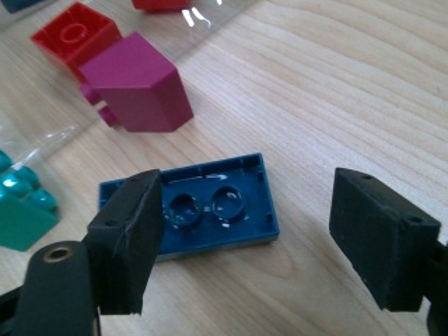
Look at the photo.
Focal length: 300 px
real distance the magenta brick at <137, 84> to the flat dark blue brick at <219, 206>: 2 inches
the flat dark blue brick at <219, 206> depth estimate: 5 inches
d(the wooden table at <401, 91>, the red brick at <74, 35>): 6 inches
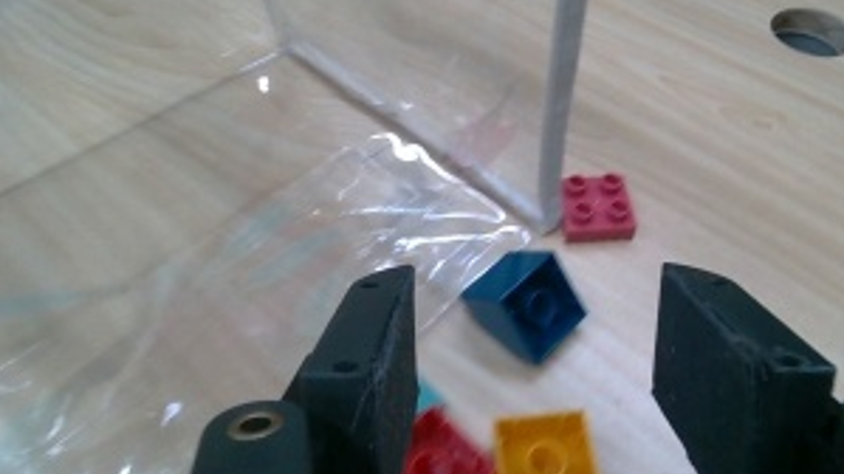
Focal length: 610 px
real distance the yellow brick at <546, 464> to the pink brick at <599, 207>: 5 inches
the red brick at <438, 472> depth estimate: 8 inches
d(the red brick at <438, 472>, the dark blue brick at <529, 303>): 3 inches
